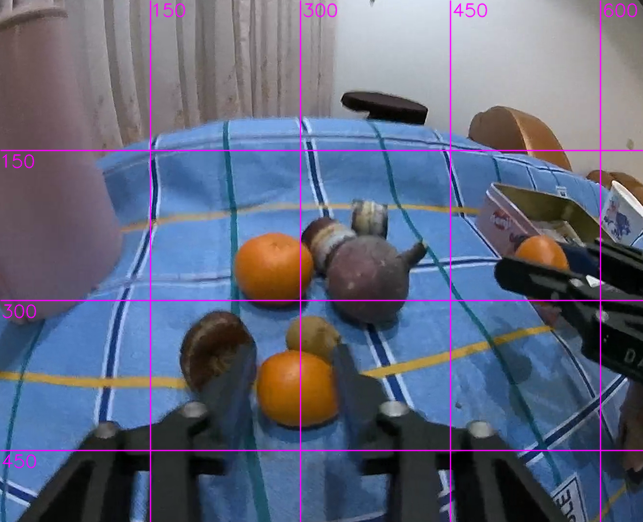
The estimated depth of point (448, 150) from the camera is 304 mm.
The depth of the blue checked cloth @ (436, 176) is 296 mm.
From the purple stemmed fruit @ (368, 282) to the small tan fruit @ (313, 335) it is 41 mm.
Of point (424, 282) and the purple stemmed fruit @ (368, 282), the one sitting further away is point (424, 282).
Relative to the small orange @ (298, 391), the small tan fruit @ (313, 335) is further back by 28 mm.
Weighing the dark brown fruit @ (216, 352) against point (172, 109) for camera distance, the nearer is the dark brown fruit @ (216, 352).
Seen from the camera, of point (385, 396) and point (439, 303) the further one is point (439, 303).
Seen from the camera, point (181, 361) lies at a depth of 121 mm.
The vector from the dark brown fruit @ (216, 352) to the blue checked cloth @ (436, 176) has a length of 279 mm.
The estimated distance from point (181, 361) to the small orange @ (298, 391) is 57 mm.
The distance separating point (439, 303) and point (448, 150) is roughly 200 mm.
